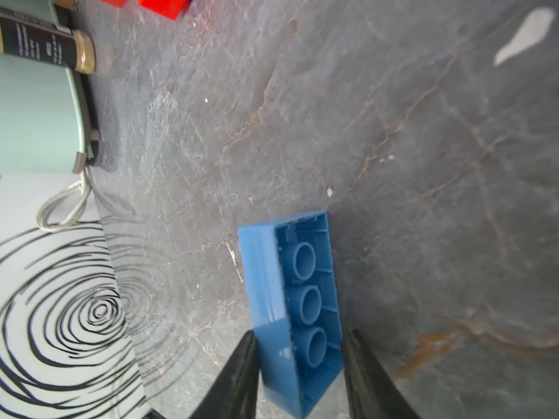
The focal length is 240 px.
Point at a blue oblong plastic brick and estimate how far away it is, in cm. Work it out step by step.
Pixel: (291, 290)
Edges: (252, 322), (339, 311)
Size in the image = √((339 − 252)² + (322 − 311)²) = 88 px
True size ≈ 3.4 cm
Depth = focal length × true size ÷ size in the image = 240 × 3.4 ÷ 88 = 9.3 cm
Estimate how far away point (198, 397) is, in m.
0.215
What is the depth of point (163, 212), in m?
0.204
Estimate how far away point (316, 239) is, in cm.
9.6
